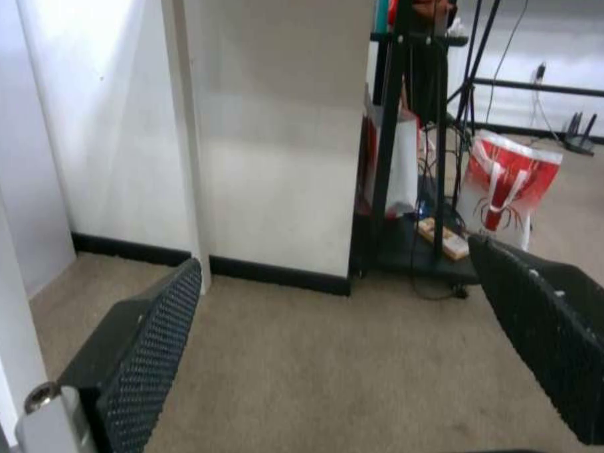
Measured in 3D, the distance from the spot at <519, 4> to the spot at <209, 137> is 2655 mm.
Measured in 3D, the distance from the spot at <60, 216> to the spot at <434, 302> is 1167 mm.
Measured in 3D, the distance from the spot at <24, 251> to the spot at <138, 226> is 285 mm.
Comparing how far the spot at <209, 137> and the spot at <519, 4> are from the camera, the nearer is the spot at <209, 137>.
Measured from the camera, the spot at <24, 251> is 876 mm away.
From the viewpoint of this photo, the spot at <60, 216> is 983 mm away.
